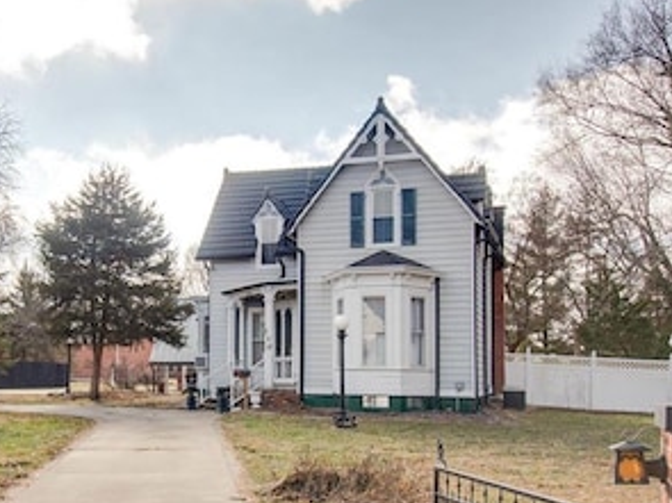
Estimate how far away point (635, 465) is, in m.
3.087
